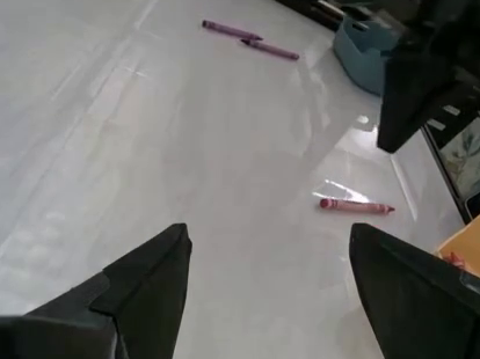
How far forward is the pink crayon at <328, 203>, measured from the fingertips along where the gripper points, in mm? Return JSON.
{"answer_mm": 231}
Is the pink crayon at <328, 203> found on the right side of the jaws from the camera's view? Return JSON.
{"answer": true}
